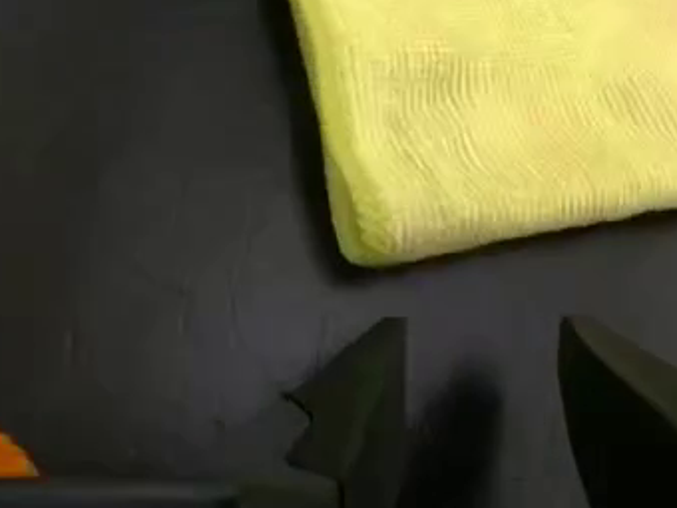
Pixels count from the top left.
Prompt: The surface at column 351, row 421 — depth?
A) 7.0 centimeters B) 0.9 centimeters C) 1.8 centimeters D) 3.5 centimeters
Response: A

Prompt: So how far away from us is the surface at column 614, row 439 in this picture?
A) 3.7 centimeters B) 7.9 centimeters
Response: B

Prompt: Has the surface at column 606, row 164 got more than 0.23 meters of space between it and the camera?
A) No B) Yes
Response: A

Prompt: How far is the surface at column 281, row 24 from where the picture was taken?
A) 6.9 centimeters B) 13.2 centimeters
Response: B

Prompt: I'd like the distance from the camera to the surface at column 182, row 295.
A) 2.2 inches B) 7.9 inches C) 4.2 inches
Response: C

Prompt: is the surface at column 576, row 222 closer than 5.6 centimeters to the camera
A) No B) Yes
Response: A

